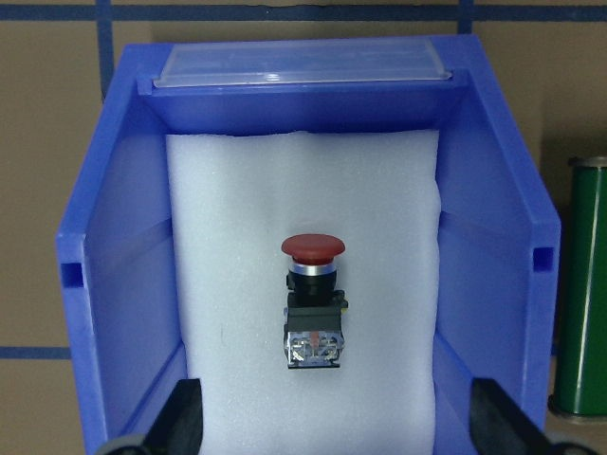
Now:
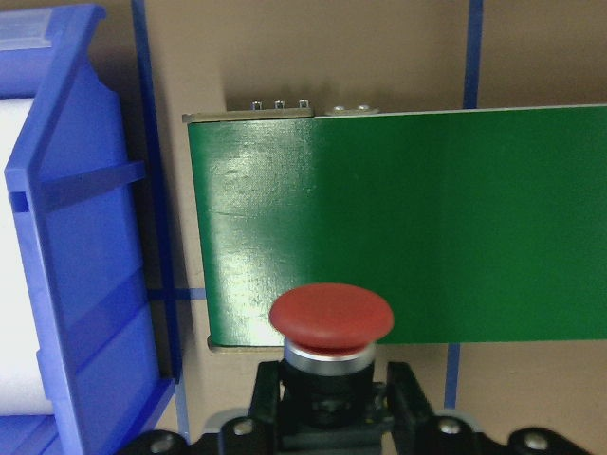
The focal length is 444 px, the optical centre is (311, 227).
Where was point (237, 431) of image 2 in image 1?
on the gripper
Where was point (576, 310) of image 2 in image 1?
out of view
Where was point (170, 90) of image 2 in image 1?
hidden
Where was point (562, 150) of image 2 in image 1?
out of view
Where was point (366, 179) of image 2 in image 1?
out of view
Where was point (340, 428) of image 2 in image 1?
moved
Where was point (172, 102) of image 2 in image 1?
hidden
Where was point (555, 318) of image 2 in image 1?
out of view
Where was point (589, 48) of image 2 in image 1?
out of view
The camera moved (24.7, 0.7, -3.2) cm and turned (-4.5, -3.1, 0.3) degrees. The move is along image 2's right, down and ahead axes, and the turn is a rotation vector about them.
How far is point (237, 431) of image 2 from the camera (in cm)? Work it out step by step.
In image 1: it moves with the camera, so can't triangulate
Depth by eye ≈ 10.9 cm
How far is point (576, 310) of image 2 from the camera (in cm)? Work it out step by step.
In image 1: out of view, so can't triangulate
Depth by eye ≈ 29.9 cm
